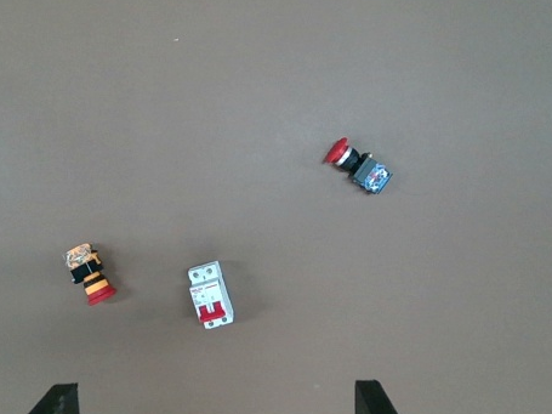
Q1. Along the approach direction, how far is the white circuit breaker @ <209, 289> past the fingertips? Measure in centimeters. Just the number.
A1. 39.4

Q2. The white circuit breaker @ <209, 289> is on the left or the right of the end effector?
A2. left

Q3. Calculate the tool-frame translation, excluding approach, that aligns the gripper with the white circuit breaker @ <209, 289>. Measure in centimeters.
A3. 3.1 left, then 7.0 down

